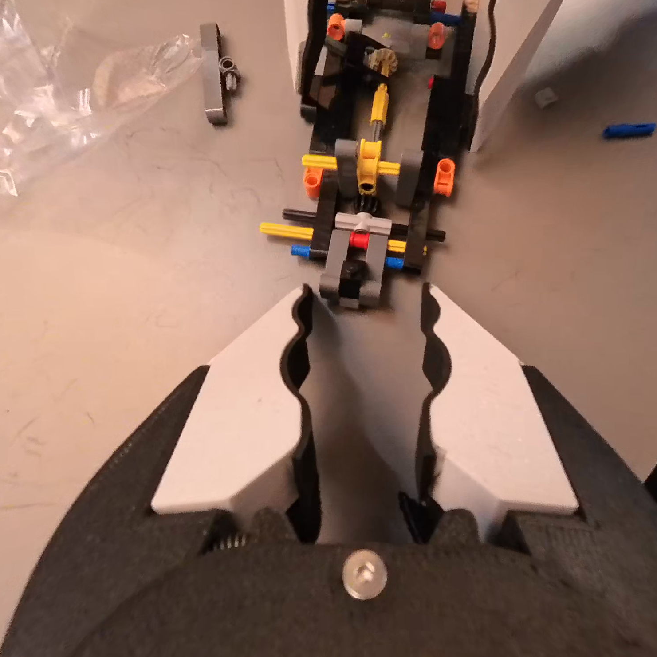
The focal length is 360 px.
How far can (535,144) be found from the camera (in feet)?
0.539

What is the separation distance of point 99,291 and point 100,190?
0.048 meters

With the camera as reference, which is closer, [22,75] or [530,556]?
[530,556]

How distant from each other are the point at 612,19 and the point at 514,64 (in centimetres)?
12.6

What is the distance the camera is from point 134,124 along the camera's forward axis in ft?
0.589

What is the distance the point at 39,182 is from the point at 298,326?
0.151 metres

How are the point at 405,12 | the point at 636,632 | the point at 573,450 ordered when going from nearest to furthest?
1. the point at 636,632
2. the point at 573,450
3. the point at 405,12

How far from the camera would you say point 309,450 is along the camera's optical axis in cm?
7.8

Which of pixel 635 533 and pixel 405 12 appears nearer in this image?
pixel 635 533

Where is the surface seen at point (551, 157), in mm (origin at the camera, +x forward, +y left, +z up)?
(162, -110, 83)

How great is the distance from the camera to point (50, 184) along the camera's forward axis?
175mm

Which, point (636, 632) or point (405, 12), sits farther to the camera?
point (405, 12)

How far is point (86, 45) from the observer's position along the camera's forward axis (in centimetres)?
19.1

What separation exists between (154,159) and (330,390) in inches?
5.27

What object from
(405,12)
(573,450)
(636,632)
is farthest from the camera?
(405,12)

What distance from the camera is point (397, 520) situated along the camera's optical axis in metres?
0.134

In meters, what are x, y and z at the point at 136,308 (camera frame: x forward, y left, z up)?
(0.160, 0.078, 0.008)

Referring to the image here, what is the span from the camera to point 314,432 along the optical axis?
0.144m

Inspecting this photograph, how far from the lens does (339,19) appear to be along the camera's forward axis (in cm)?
17.6

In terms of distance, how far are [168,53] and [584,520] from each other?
0.246m

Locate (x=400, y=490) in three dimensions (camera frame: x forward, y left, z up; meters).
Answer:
(0.136, -0.029, -0.063)

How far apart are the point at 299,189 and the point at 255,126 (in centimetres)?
4.0

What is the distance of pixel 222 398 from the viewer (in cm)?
8.6
